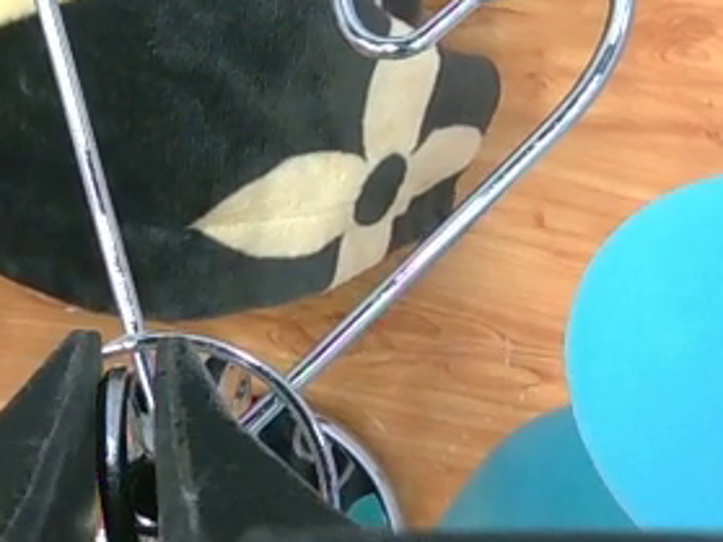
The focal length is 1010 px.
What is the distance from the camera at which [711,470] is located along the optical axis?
0.157 meters

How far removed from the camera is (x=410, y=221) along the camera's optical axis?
450 millimetres

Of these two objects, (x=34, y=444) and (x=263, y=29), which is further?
(x=263, y=29)

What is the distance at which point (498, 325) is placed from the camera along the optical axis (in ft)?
1.684

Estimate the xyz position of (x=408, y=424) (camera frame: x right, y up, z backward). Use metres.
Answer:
(0.020, -0.072, -0.495)

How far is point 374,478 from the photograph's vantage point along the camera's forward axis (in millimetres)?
470

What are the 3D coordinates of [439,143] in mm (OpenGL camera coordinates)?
(30, 52, -425)

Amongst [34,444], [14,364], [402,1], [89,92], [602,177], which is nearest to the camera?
[34,444]

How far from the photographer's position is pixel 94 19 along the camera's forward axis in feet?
1.071

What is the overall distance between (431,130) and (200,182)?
109 mm

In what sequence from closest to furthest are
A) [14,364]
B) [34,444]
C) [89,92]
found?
[34,444] < [89,92] < [14,364]

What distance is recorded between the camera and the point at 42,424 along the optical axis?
0.104 m

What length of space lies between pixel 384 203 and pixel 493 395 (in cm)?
13.4

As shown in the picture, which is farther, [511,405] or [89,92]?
[511,405]

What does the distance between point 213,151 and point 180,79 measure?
28mm

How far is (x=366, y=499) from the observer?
0.466m

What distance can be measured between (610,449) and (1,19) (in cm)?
25.8

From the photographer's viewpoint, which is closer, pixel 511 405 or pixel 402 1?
pixel 402 1

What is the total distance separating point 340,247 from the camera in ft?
1.332

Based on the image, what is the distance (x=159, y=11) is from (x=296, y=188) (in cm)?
8.2

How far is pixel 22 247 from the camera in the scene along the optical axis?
367 mm

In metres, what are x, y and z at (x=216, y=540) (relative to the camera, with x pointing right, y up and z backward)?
(-0.011, -0.021, -0.077)

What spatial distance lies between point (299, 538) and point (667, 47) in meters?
0.568
